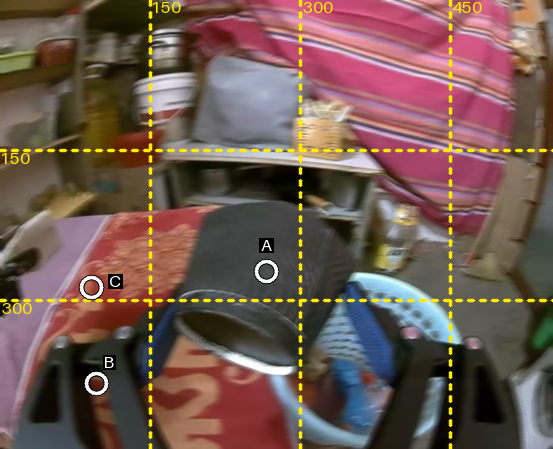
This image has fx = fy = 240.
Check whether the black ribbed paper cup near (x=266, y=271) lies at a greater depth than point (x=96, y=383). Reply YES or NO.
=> NO.
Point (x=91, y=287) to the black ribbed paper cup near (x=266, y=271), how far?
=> Just about 0.376 meters.
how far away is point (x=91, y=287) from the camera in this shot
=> Maybe 0.300 meters.
